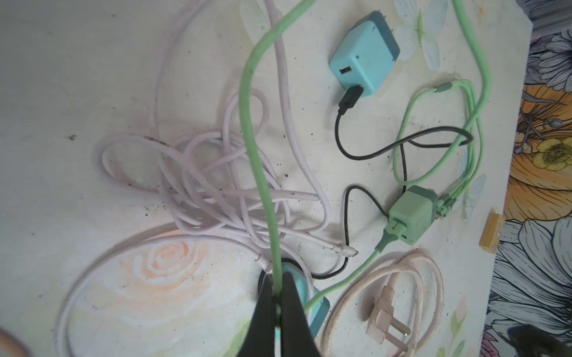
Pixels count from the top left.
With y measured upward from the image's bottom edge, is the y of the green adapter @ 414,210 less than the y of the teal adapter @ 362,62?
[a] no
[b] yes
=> b
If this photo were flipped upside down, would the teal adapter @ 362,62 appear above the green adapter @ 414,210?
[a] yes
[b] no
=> b
